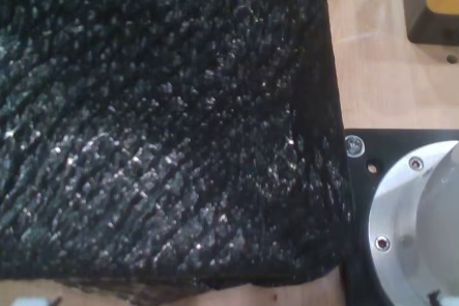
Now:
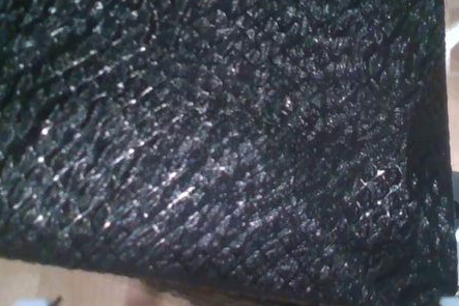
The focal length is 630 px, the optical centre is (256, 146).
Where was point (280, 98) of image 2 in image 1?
[158, 84]
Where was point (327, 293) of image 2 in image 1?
[223, 262]
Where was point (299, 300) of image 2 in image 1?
[196, 273]
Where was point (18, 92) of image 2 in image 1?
out of view
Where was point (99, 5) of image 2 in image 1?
out of view
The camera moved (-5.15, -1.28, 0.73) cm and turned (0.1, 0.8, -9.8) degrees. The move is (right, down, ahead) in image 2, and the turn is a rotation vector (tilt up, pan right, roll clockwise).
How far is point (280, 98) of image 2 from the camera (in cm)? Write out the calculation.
Match in image 1: (158, 84)
Lens distortion: small
Corrected for the turn = (158, 84) rotated by (-0.1, -0.8, 9.8) degrees = (161, 68)
Parallax in x = 161 − 280 = -119 px
Pixels from centre = 161 − 256 = -95 px
Depth = (focal length × move right − pixels from centre × move ahead) / parallax = (630 × (-5.15) − (-95) × 0.73) / (-119) = (-3244.5 − (-69.35)) / (-119) = -3175.15 / (-119) = 26.7 cm
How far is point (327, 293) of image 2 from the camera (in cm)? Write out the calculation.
Match in image 1: (223, 262)
Lens distortion: small
Corrected for the turn = (223, 262) rotated by (-0.1, -0.8, 9.8) degrees = (195, 255)
Parallax in x = 195 − 327 = -132 px
Pixels from centre = 195 − 256 = -61 px
Depth = (focal length × move right − pixels from centre × move ahead) / parallax = (630 × (-5.15) − (-61) × 0.73) / (-132) = (-3244.5 − (-44.53)) / (-132) = -3199.97 / (-132) = 24.2 cm
